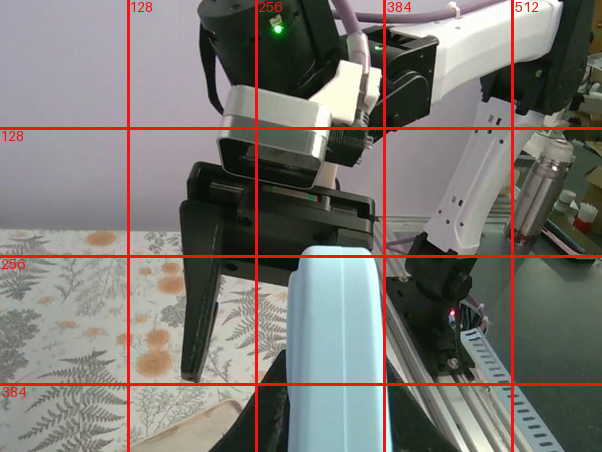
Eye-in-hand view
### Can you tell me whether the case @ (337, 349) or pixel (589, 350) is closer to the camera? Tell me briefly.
The case @ (337, 349), by the look of it.

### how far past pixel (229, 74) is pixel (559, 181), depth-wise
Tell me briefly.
Roughly 544 mm.

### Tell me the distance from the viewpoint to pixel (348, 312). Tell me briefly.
Roughly 76 mm from the viewpoint.

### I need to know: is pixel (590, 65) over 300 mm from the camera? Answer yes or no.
Yes.

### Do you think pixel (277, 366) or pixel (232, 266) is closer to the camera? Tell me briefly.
Closer: pixel (277, 366)

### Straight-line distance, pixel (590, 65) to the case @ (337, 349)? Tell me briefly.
Somewhere around 786 mm.

